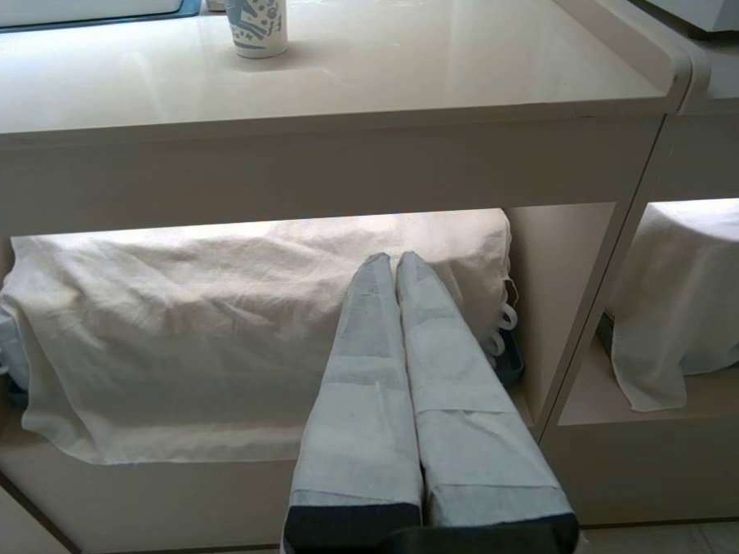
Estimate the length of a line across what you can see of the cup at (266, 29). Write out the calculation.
Physical size: about 5.3 cm
Edges: (231, 29), (286, 29)
Size in pixels = 286 - 231 = 55 px
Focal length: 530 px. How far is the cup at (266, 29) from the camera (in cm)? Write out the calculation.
Distance from the camera = focal length * physical size / size in pixels = 530 * 5.3 / 55 = 51.1 cm
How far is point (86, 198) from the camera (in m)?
0.470
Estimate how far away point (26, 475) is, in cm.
80.8
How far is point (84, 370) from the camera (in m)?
0.764
